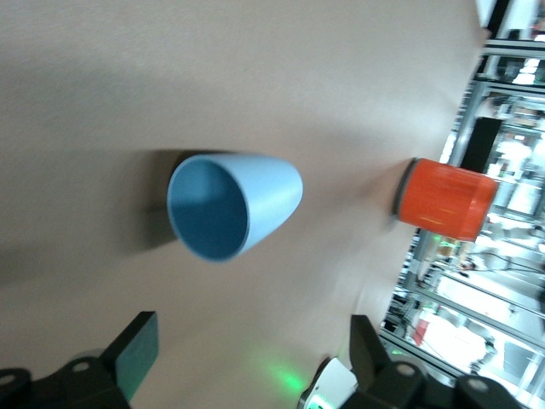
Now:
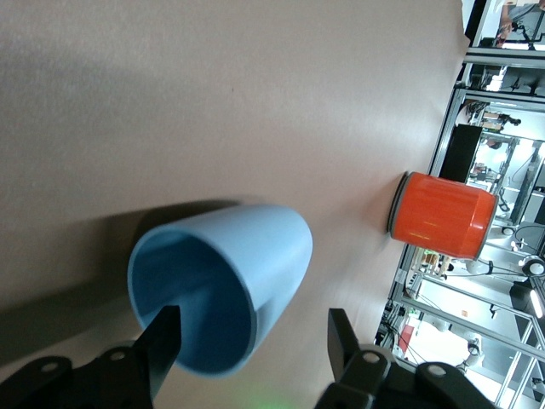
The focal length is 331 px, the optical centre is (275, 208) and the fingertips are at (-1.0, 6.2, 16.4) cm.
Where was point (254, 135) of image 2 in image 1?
[261, 105]
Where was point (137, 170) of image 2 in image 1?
[174, 121]
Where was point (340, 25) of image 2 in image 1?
[338, 20]
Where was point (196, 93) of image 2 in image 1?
[216, 70]
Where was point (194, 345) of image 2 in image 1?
[205, 238]
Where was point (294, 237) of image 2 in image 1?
[287, 184]
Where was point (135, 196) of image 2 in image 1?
[174, 139]
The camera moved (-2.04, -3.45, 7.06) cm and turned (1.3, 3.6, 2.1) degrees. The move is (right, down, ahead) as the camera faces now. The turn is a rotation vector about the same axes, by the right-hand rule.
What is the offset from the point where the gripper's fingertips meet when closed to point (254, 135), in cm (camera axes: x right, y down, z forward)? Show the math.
In image 1: (261, 105)
Lens distortion: small
Corrected for the turn = (261, 105) rotated by (-1.3, -3.6, -2.1) degrees = (237, 114)
Shift in y = 114 - 135 = -21 px
Pixels from centre = 114 - 208 = -94 px
Depth = (focal length * move down - pixels from centre * move ahead) / shift = (331 * (-3.45) - (-94) * 7.06) / (-21) = (-1141.95 - (-663.64)) / (-21) = -478.31 / (-21) = 22.8 cm
Right of the camera = (x - centre x) * depth / focal length = (254 - 275) * 22.8 / 331 = -1.4 cm
Down from the camera = (y - centre y) * depth / focal length = (135 - 208) * 22.8 / 331 = -5.0 cm
From the fingertips = (right, down, depth) - fingertips = (-1.4, -5.0, 22.8) - (-1.0, 6.2, 16.4) = (-0.4, -11.2, 6.4) cm
Between the fingers? no
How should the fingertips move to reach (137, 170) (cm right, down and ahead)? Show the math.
In image 1: (174, 121)
Lens distortion: small
Corrected for the turn = (174, 121) rotated by (-1.3, -3.6, -2.1) degrees = (148, 131)
Shift in y = 131 - 170 = -39 px
Pixels from centre = 131 - 208 = -77 px
Depth = (focal length * move down - pixels from centre * move ahead) / shift = (331 * (-3.45) - (-77) * 7.06) / (-39) = (-1141.95 - (-543.62)) / (-39) = -598.33 / (-39) = 15.3 cm
Right of the camera = (x - centre x) * depth / focal length = (137 - 275) * 15.3 / 331 = -6.4 cm
Down from the camera = (y - centre y) * depth / focal length = (170 - 208) * 15.3 / 331 = -1.8 cm
From the fingertips = (right, down, depth) - fingertips = (-6.4, -1.8, 15.3) - (-1.0, 6.2, 16.4) = (-5.4, -8.0, -1.1) cm
Between the fingers? no
